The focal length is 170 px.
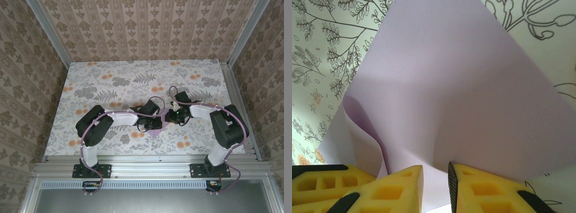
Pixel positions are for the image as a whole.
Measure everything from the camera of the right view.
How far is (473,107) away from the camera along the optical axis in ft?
0.251

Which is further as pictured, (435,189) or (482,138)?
(435,189)

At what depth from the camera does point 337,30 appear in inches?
4.29

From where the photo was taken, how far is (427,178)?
4.15 inches

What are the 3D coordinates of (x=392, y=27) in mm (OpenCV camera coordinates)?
(-21, -40, 86)

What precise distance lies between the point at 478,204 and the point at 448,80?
50 mm

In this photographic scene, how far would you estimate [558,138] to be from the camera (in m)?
0.063

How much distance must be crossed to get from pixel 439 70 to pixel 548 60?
0.043 m

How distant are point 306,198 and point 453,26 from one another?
0.121 meters

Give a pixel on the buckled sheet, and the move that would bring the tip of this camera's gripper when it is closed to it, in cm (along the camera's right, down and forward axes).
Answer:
(460, 88), offset (1.0, -4.3, -1.6)

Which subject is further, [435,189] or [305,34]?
[305,34]

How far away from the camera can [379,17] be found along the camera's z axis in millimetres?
88

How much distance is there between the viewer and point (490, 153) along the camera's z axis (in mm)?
79

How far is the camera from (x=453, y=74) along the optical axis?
77 mm

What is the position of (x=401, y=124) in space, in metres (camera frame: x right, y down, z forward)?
(-0.020, 0.011, 0.103)

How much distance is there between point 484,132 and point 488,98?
1.6 centimetres

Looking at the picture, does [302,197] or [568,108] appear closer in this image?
[568,108]

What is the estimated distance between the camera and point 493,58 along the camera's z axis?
0.066 meters
